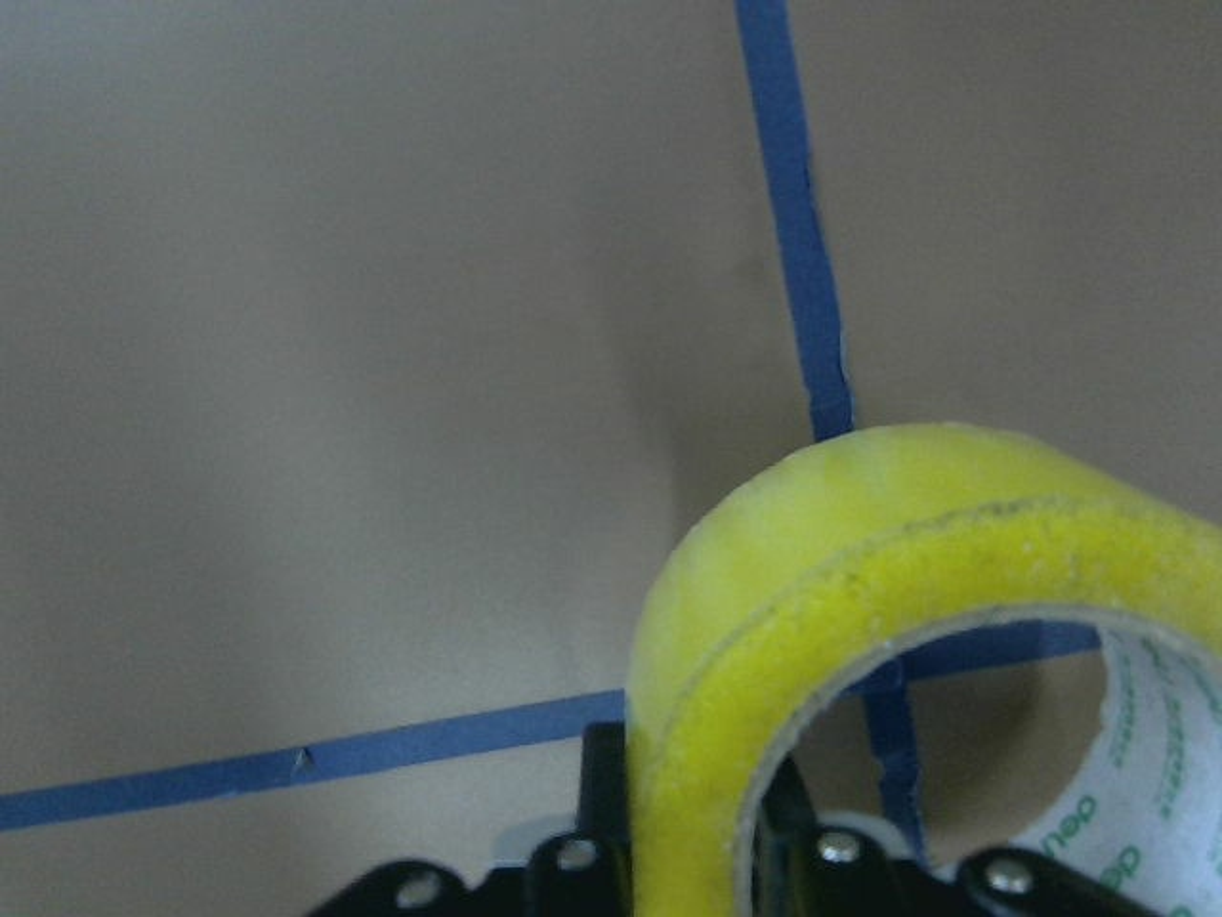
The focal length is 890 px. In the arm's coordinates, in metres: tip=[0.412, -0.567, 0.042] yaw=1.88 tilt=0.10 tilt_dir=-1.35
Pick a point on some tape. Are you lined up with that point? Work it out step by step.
Tape: at (888, 539)
Spot straight below the gripper: (680, 778)
Offset right in the image ≈ 0.030 m
Offset up in the image ≈ 0.050 m
Image right, in the arm's axes = (cos(yaw), sin(yaw)) = (cos(1.88), sin(1.88)) = (-0.304, 0.953)
Image up, in the arm's axes = (-sin(yaw), cos(yaw)) = (-0.953, -0.304)
Move = offset right × image right + offset up × image up = 0.030 × (-0.304, 0.953) + 0.050 × (-0.953, -0.304) = (-0.057, 0.013) m
New position = tip + move = (0.412, -0.567) + (-0.057, 0.013) = (0.355, -0.554) m
Distance to move = √((-0.057)² + 0.013²) = 0.058 m
Lined up (within 0.02 m)? 0.058 ≥ 0.02, so no
